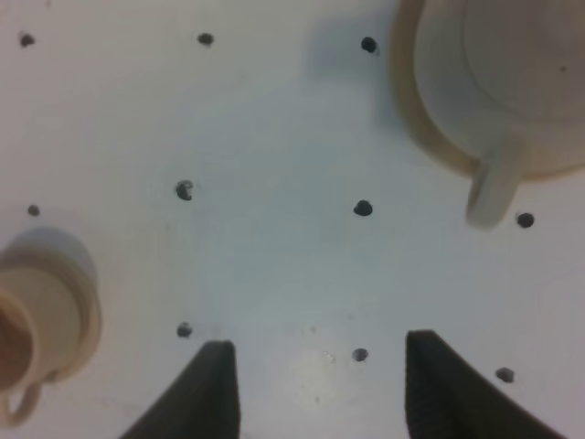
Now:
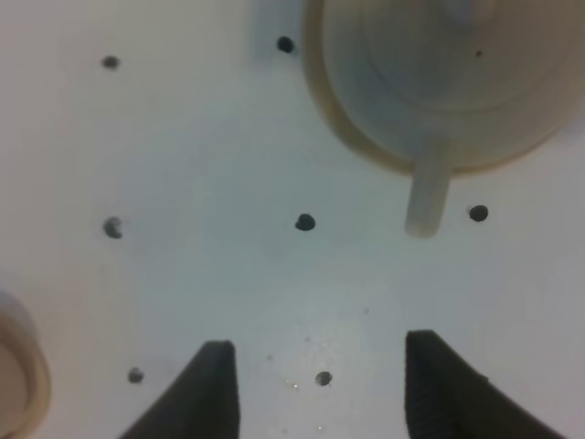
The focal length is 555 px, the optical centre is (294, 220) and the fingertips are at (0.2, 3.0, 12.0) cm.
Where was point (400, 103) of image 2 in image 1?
[485, 104]
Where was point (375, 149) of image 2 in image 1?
[443, 147]
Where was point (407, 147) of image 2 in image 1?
[483, 145]
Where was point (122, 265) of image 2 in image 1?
[187, 226]
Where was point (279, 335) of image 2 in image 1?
[323, 309]
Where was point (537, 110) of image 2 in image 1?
out of view
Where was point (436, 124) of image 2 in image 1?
[514, 127]
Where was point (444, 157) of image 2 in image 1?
[518, 157]
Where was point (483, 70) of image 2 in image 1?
[565, 84]
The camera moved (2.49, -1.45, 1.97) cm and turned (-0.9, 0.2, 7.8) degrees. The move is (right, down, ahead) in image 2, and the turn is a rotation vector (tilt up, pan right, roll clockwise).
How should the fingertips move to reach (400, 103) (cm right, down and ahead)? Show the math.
In image 1: (485, 104)
Lens distortion: small
Without the rotation = (485, 104) rotated by (0.9, -0.2, -7.8) degrees = (465, 70)
Parallax in x = 465 - 400 = 65 px
Pixels from centre = 465 - 294 = 171 px
Depth = (focal length * move right - pixels from centre * move ahead) / parallax = (555 * 2.49 - 171 * 1.97) / 65 = (1381.95 - 336.87) / 65 = 1045.08 / 65 = 16.1 cm
Right of the camera = (x - centre x) * depth / focal length = (400 - 294) * 16.1 / 555 = 3.1 cm
Down from the camera = (y - centre y) * depth / focal length = (103 - 220) * 16.1 / 555 = -3.4 cm
Offset = (right, down, depth) - fingertips = (3.1, -3.4, 16.1) - (0.2, 3.0, 12.0) = (2.9, -6.4, 4.1) cm
Would closing now pinch that exact spot? no
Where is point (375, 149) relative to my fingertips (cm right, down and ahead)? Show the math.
In image 1: (443, 147)
Lens distortion: small
Without the rotation = (443, 147) rotated by (0.9, -0.2, -7.8) degrees = (429, 119)
Parallax in x = 429 - 375 = 54 px
Pixels from centre = 429 - 294 = 135 px
Depth = (focal length * move right - pixels from centre * move ahead) / parallax = (555 * 2.49 - 135 * 1.97) / 54 = (1381.95 - 265.95) / 54 = 1116 / 54 = 20.7 cm
Right of the camera = (x - centre x) * depth / focal length = (375 - 294) * 20.7 / 555 = 3.0 cm
Down from the camera = (y - centre y) * depth / focal length = (149 - 220) * 20.7 / 555 = -2.6 cm
Offset = (right, down, depth) - fingertips = (3.0, -2.6, 20.7) - (0.2, 3.0, 12.0) = (2.8, -5.6, 8.7) cm
Would closing now pinch that exact spot? no
